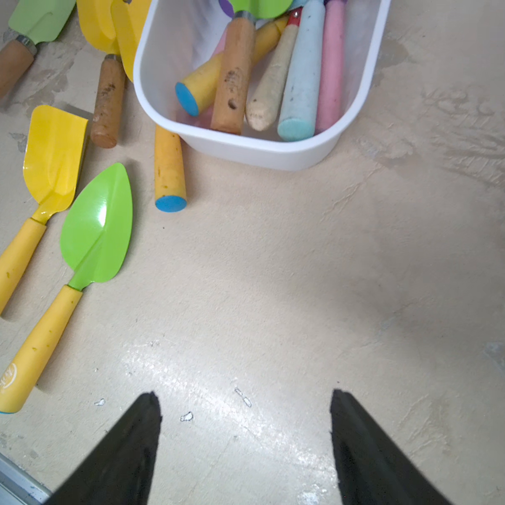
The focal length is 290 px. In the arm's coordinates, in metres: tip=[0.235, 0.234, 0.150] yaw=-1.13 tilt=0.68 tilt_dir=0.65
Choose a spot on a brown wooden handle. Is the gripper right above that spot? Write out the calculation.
Brown wooden handle: at (232, 66)
Spot straight below the gripper: (272, 353)
Error right in the picture ≈ -0.024 m
Error up in the picture ≈ 0.200 m
Picture right, in the arm's axes = (cos(yaw), sin(yaw)) = (cos(-1.13), sin(-1.13)) = (0.427, -0.904)
Picture up, in the arm's axes = (-sin(yaw), cos(yaw)) = (0.904, 0.427)
Move = error right × picture right + error up × picture up = -0.024 × (0.427, -0.904) + 0.200 × (0.904, 0.427) = (0.171, 0.107) m
Goal = tip + move = (0.235, 0.234) + (0.171, 0.107) = (0.406, 0.341) m
Distance to move = √(0.171² + 0.107²) = 0.202 m
Lined up (within 0.02 m)? 0.202 ≥ 0.02, so no
